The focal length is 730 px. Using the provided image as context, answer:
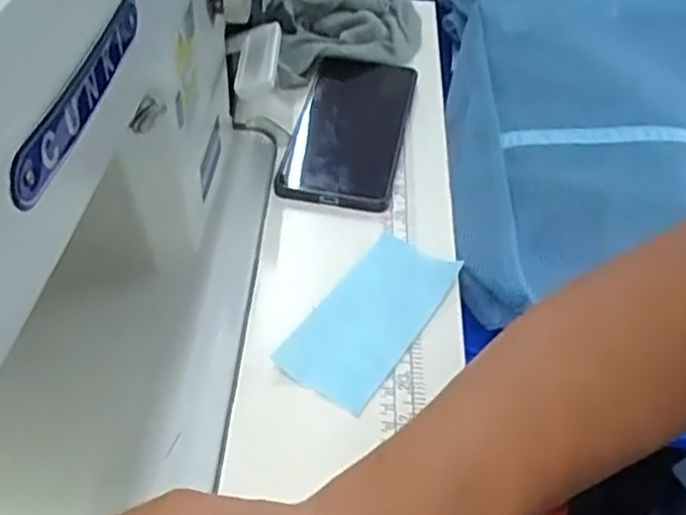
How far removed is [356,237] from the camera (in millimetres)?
483

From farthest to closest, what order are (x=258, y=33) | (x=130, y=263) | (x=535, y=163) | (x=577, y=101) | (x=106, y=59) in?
(x=577, y=101) > (x=535, y=163) > (x=258, y=33) > (x=130, y=263) > (x=106, y=59)

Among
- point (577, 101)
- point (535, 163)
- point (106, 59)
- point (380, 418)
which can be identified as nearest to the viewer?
point (106, 59)

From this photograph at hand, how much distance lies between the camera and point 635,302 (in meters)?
0.349

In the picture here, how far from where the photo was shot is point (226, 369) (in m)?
0.400

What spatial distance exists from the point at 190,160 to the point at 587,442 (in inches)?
9.99

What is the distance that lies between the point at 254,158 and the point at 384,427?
231mm

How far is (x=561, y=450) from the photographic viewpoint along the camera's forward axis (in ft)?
1.044

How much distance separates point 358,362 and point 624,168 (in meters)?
0.475

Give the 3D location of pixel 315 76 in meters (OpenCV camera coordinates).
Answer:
(-0.022, -0.141, 0.568)

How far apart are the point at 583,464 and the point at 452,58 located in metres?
0.723

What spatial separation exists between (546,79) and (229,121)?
1.831 feet

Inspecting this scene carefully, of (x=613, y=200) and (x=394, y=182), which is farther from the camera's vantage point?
(x=613, y=200)

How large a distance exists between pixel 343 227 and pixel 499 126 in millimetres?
347

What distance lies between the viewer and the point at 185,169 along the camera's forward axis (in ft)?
1.345

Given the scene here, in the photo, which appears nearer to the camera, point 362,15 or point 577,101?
point 362,15

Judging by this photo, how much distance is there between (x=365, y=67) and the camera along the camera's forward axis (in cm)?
59.5

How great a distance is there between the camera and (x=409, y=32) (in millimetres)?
607

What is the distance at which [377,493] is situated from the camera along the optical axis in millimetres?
288

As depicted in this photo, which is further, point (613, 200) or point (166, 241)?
point (613, 200)

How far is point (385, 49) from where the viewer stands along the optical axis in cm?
59.0

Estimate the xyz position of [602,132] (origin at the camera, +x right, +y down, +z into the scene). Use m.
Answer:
(0.267, -0.128, 0.752)

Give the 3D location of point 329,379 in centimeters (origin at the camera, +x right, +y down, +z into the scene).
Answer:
(-0.7, 6.4, 38.8)
